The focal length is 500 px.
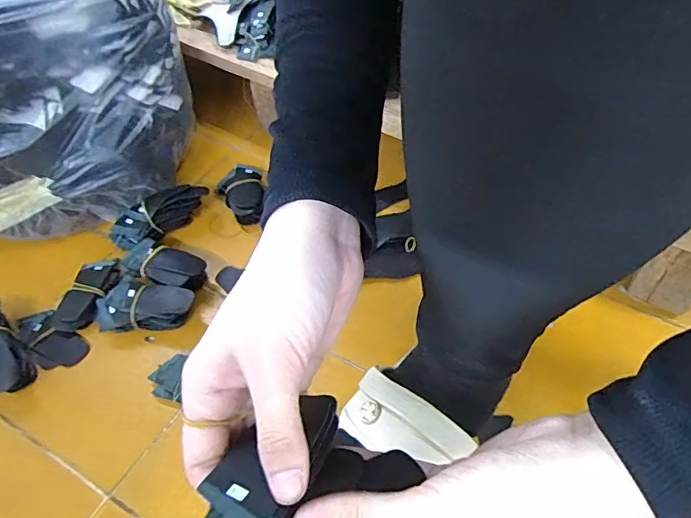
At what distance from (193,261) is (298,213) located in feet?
1.099

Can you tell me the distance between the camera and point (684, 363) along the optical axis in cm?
18.3

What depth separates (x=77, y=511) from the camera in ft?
1.699

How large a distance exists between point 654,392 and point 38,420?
0.503m

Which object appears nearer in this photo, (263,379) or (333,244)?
(263,379)

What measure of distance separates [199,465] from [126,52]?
0.472 meters

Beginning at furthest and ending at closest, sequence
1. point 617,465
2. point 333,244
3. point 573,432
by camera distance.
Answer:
point 333,244 > point 573,432 > point 617,465

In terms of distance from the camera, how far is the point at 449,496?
185 mm

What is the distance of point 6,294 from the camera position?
618 millimetres

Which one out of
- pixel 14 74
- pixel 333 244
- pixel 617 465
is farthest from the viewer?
pixel 14 74

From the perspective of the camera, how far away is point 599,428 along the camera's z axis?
0.607 ft

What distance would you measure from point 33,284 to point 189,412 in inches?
20.22

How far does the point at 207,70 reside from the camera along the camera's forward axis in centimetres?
74.6

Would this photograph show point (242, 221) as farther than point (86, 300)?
Yes

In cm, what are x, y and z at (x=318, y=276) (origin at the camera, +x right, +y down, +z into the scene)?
(-1.2, 0.8, 22.1)

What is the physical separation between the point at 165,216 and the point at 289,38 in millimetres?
339

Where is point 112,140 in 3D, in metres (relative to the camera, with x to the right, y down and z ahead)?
(-0.248, -0.126, 0.555)

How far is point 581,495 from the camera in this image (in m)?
0.173

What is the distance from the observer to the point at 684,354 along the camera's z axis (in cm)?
18.6

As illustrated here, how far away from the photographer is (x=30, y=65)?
0.506 m

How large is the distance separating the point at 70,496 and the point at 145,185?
1.095ft

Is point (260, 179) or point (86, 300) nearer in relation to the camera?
point (86, 300)

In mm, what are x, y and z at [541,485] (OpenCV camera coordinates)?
(71, 82, 178)
